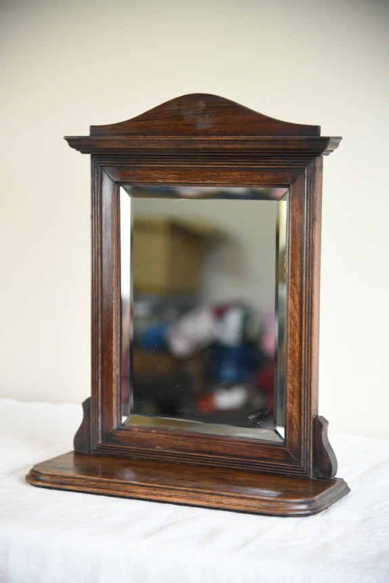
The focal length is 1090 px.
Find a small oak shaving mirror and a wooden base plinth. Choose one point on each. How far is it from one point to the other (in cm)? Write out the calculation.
Small oak shaving mirror: pixel (206, 314), depth ~ 122.3 cm
Wooden base plinth: pixel (188, 485), depth ~ 114.5 cm
Gap across the image ~ 17.9 cm
Depth gap = 122.3 - 114.5 = 7.8 cm
Total distance = sqrt(gap across the image**2 + depth gap**2) = sqrt(17.9**2 + 7.8**2) = 19.5 cm
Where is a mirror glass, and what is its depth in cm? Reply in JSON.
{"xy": [203, 309], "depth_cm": 122.4}
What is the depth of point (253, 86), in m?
1.589
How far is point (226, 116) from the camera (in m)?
1.201
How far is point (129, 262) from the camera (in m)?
1.261
